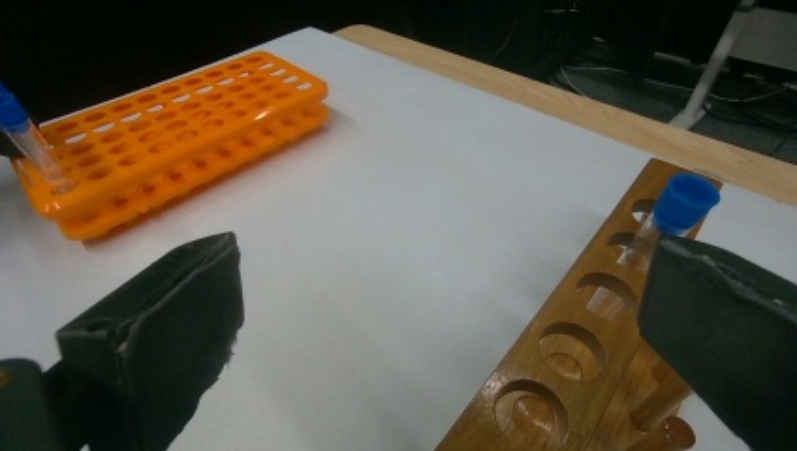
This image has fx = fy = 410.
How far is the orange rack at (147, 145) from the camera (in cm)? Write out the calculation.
Physical size ≈ 23.9 cm
Opposite edges: (31, 200), (305, 72)
Size in pixels = √((305 − 31)² + (200 − 72)²) = 302 px
Depth = focal length × physical size / size in pixels = 410 × 23.9 / 302 = 32.4 cm
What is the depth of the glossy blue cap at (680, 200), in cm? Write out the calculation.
Physical size ≈ 1.6 cm
Opposite edges: (665, 186), (700, 220)
Size in pixels = √((700 − 665)² + (220 − 186)²) = 49 px
Depth = focal length × physical size / size in pixels = 410 × 1.6 / 49 = 13.4 cm
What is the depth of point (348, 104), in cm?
44.6
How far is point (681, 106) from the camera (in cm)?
158.7
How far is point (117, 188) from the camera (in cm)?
29.3
